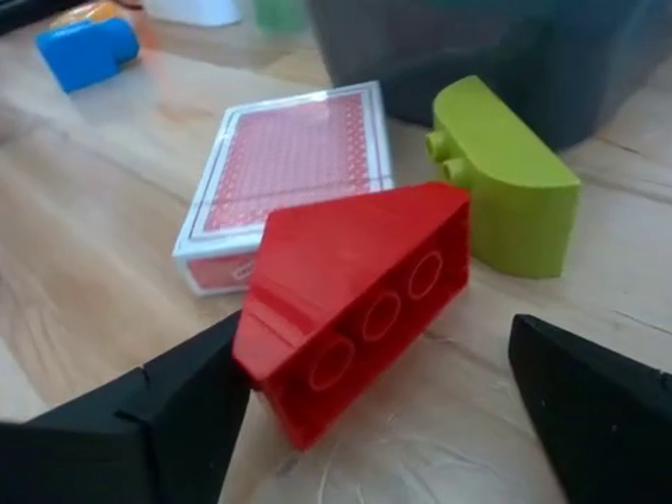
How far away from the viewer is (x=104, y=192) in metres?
0.185

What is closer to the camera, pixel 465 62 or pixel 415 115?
pixel 465 62

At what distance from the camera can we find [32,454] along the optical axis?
4.0cm

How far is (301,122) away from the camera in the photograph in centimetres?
15.9

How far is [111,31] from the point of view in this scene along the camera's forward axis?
0.275 m

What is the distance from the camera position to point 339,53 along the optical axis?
18.3 cm

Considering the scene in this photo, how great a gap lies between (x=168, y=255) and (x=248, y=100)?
10.4 cm

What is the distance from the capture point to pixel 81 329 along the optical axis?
13.3 centimetres

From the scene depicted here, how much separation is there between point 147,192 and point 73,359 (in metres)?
0.075

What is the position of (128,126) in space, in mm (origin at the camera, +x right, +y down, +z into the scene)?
(-102, -61, 224)

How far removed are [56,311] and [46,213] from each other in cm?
6.0

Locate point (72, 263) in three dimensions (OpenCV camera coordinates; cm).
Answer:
(-9.0, 0.4, 15.6)

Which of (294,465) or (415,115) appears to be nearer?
(294,465)

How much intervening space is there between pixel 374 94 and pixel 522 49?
52mm

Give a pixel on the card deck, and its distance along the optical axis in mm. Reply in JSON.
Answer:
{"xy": [289, 178], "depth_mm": 136}

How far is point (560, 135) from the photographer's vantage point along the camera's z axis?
149 mm

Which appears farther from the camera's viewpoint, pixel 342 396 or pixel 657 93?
pixel 657 93

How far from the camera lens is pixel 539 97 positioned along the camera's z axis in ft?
0.463
